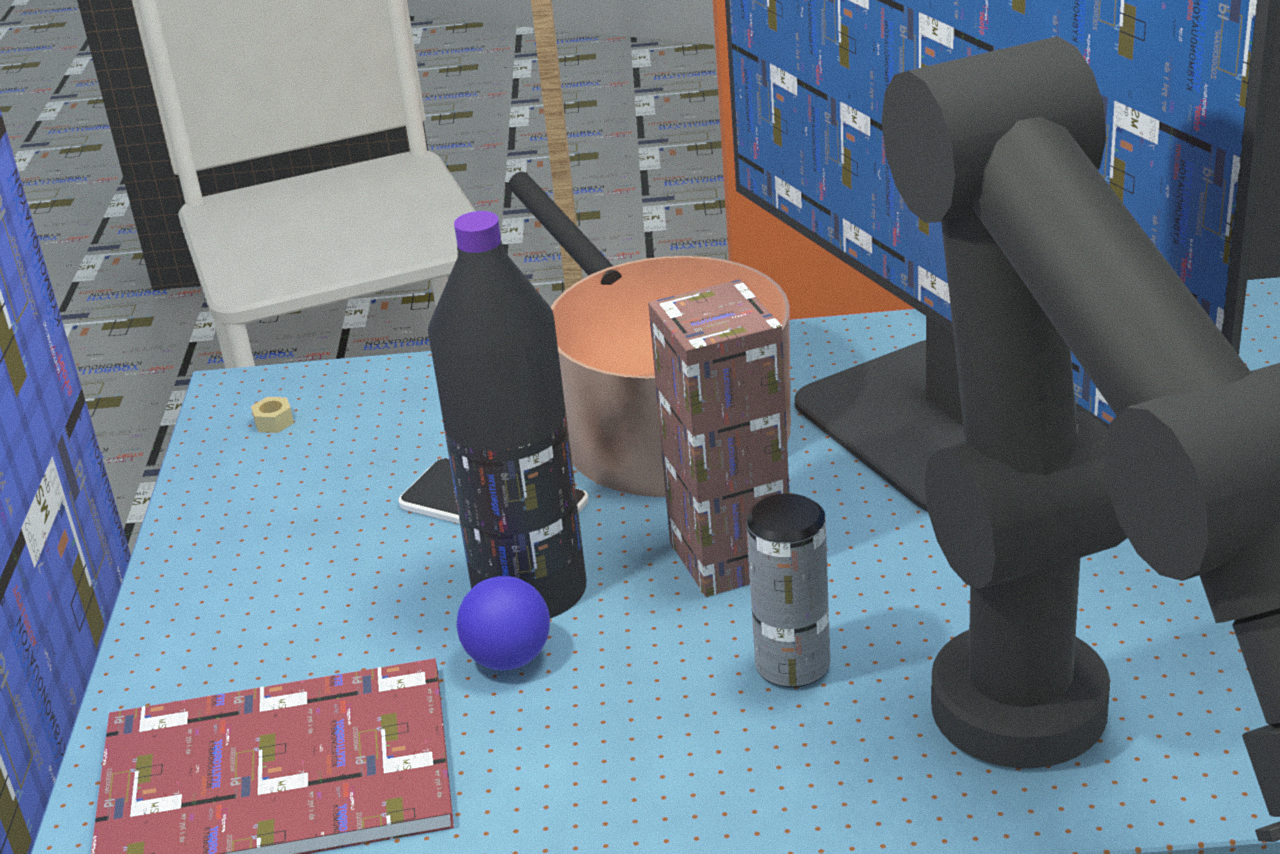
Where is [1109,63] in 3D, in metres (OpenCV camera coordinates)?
(0.305, -0.236, 1.184)

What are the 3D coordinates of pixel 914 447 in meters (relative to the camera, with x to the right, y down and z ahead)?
(0.224, 0.017, 1.488)

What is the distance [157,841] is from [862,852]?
451 millimetres

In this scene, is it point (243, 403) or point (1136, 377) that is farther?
point (243, 403)

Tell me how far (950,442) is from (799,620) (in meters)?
0.317

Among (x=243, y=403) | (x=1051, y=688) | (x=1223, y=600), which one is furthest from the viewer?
(x=243, y=403)

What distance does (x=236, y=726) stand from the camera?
49.75 inches

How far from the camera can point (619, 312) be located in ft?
5.214

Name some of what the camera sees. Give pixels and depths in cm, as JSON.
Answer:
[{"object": "nut", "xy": [272, 414], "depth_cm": 159.9}, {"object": "ball", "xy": [503, 623], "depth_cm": 127.0}]

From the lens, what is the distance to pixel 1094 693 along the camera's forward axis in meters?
1.190

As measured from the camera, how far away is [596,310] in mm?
1574

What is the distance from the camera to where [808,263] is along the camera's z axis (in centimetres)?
282.5

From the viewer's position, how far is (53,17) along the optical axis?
519.7cm

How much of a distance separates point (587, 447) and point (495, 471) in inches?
8.41

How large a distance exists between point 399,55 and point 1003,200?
2.111 metres

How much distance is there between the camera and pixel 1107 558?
136.2cm

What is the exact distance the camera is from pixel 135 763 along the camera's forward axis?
4.069 ft

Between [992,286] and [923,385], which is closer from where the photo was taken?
[992,286]
